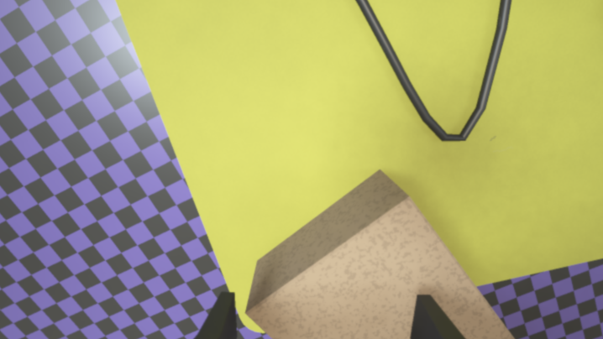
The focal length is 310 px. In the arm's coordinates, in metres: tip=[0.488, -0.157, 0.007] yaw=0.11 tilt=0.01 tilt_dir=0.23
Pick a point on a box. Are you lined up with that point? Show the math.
Box: at (368, 294)
Where the gripper would land: (323, 302)
Gap right in the picture ≈ 0.016 m
Gap up in the picture ≈ 0.003 m
Picture right, in the arm's axes = (cos(yaw), sin(yaw)) = (cos(0.11), sin(0.11)) = (0.994, 0.110)
Picture up, in the arm's axes = (-sin(yaw), cos(yaw)) = (-0.110, 0.994)
Move = gap right × picture right + gap up × picture up = 0.016 × (0.994, 0.110) + 0.003 × (-0.110, 0.994) = (0.016, 0.005) m
Target = tip + move = (0.488, -0.157) + (0.016, 0.005) = (0.504, -0.152) m
Length of the move = √(0.016² + 0.005²) = 0.017 m
Lined up (within 0.02 m)? 0.017 < 0.02, so yes
